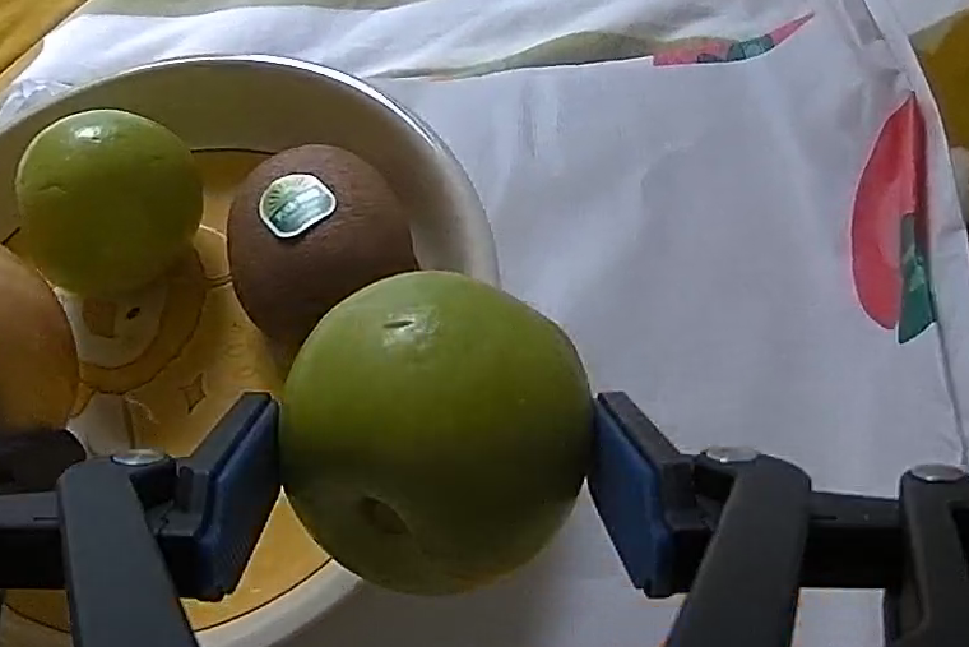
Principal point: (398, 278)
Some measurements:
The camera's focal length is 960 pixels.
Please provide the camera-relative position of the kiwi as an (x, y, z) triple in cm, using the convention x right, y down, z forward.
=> [-3.4, 2.4, 23.8]
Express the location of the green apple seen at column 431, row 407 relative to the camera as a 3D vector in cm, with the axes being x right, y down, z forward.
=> [0.1, 2.8, 12.1]
